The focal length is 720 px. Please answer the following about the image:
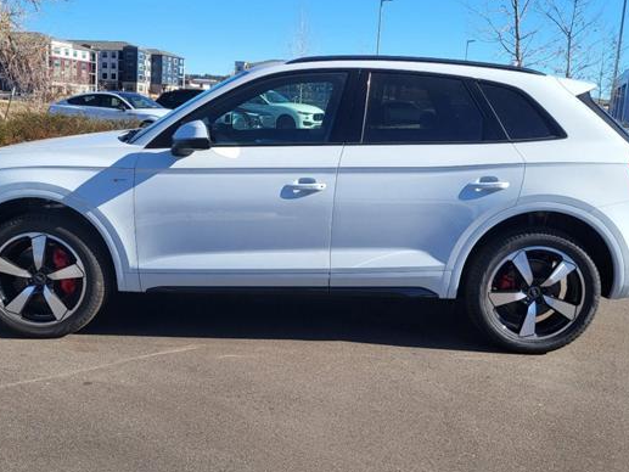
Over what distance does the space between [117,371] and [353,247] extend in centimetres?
157

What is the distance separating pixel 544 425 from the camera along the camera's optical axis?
3639 millimetres

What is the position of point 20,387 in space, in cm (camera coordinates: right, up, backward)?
(-160, -82, -386)

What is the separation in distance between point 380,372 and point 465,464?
3.46 feet

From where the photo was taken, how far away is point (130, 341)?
15.1 feet

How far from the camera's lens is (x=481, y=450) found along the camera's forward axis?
335cm

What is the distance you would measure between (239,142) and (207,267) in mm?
784

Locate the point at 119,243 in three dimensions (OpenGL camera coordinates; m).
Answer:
(-1.19, -0.05, -4.36)

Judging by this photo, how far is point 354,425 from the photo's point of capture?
11.6ft

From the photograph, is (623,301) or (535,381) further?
(623,301)

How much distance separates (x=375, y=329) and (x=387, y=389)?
105 cm

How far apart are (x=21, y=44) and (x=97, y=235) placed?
23.8 m

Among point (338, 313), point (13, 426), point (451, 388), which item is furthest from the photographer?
point (338, 313)

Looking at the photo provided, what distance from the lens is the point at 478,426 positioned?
359 cm

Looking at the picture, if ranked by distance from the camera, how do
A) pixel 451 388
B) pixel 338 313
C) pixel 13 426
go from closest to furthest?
1. pixel 13 426
2. pixel 451 388
3. pixel 338 313

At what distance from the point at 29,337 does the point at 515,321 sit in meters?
3.09

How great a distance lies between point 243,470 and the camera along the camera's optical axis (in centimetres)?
310

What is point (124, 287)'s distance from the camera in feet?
14.7

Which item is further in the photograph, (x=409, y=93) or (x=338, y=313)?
(x=338, y=313)

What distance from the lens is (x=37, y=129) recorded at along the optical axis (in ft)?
50.6

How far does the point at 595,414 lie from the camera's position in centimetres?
378

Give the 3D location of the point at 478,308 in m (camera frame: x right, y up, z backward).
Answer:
(1.02, -0.45, -4.48)
